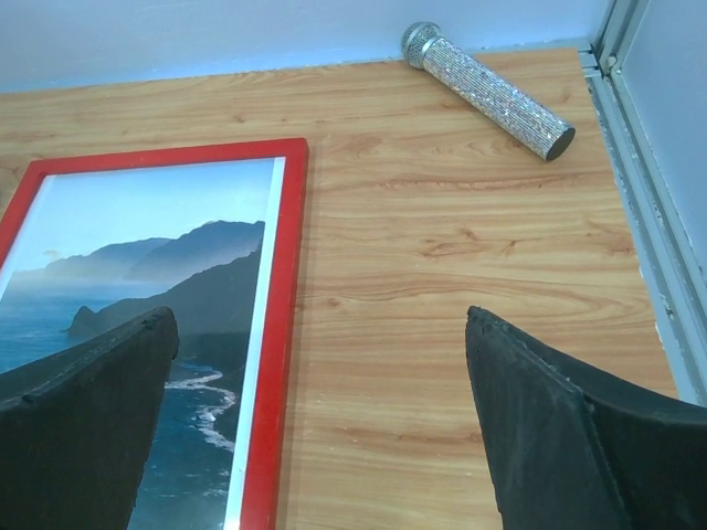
How much farther into the scene does the spot at (31, 358) lie than the spot at (410, 444)?
(A) 2.9 centimetres
(B) 6.3 centimetres
Answer: B
camera to the spot at (14, 269) distance pls
(A) 84.3 centimetres
(B) 47.3 centimetres
Answer: B
How far does the spot at (647, 55) lie from the point of view of this shot?
(A) 35.5 centimetres
(B) 52.6 centimetres
Answer: B
Looking at this photo, what's the depth of the spot at (182, 261)?
(A) 18.4 centimetres
(B) 11.6 centimetres
(C) 28.9 centimetres
(D) 45.5 centimetres
Answer: D
How far off is the spot at (14, 269) from the spot at (261, 392)?
(A) 30.9 centimetres
(B) 46.4 centimetres
Answer: A
Can you tell how far the spot at (50, 27) is from the camera?
(A) 31.5 centimetres
(B) 9.3 centimetres
(C) 57.9 centimetres
(D) 17.1 centimetres
Answer: C
